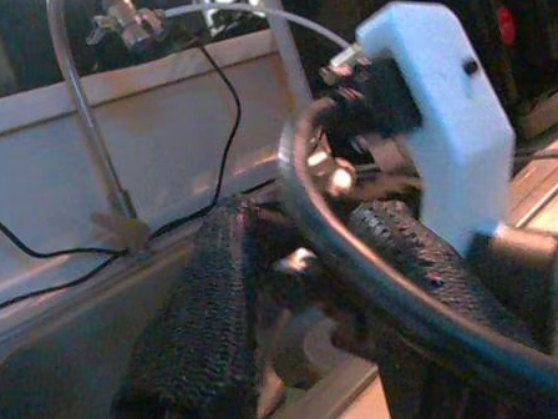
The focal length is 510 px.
What is the depth value of pixel 285,248 in centimeters? Answer in a sentence.
The photo places pixel 285,248 at a depth of 11.6 cm.
How far do you reckon pixel 298,417 is from pixel 488,221 in centimeters? Answer in a sentence.
The Euclidean distance from pixel 298,417 to pixel 488,221 measures 14.3 cm.
Which lies at the greater depth: pixel 6,66 or pixel 488,221? Answer in a sentence.
Between pixel 6,66 and pixel 488,221, the greater distance from the camera belongs to pixel 6,66.
Can you tell how far pixel 16,171 is from the camera in centimeters? Answer in a sentence.
From where the picture was taken, pixel 16,171 is about 57.5 cm away.
Along the viewing direction, how far away is pixel 298,417 in centimeters? Answer in a sentence.
From the viewpoint of this photo, pixel 298,417 is 24.7 cm away.
Along the viewing direction, how far away is pixel 91,173 in centimeters? Answer in a sentence.
Pixel 91,173 appears at a camera distance of 63.1 cm.
Report the depth value at pixel 39,252. Report lengths in centimeters. Answer in a sentence.
Pixel 39,252 is at a depth of 59.6 cm.
